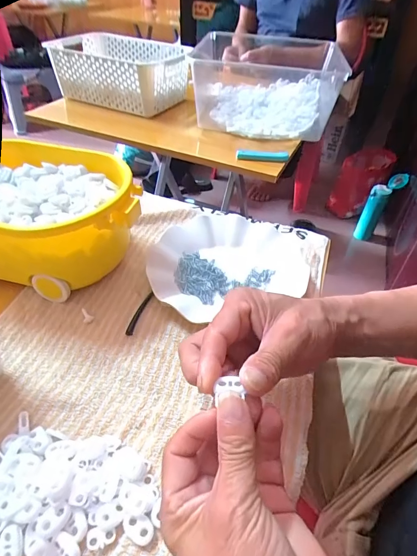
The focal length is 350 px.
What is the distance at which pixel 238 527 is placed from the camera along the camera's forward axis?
17.0cm

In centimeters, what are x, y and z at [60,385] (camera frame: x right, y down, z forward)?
(-13.2, 9.6, 31.1)

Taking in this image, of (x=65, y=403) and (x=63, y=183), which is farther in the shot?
(x=63, y=183)

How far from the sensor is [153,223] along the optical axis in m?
0.487

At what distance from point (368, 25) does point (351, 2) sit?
0.154 m

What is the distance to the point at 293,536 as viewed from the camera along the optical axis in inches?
7.78

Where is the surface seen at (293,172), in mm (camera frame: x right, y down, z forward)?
(336, -416, 1362)

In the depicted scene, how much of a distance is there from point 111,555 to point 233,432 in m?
0.126

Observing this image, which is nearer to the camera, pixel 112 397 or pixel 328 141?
pixel 112 397

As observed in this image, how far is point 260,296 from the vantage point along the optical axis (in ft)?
0.861

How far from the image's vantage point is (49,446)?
0.266m

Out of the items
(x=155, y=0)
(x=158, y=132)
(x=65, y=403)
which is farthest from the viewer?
(x=155, y=0)

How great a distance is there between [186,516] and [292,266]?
11.52 inches

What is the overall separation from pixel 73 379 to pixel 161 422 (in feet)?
0.302

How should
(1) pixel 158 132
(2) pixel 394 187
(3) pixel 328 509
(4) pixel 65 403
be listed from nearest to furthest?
(4) pixel 65 403, (3) pixel 328 509, (1) pixel 158 132, (2) pixel 394 187

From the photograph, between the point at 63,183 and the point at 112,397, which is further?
the point at 63,183

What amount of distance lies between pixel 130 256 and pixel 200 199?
1.191 metres

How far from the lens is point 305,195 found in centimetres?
142.0

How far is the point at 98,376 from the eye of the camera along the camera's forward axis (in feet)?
1.046

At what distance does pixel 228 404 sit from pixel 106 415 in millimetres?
140

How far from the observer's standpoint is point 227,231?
46.3 centimetres

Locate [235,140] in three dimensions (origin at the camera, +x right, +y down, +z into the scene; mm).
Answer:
(56, -286, 719)

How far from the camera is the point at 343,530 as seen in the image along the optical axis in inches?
11.78
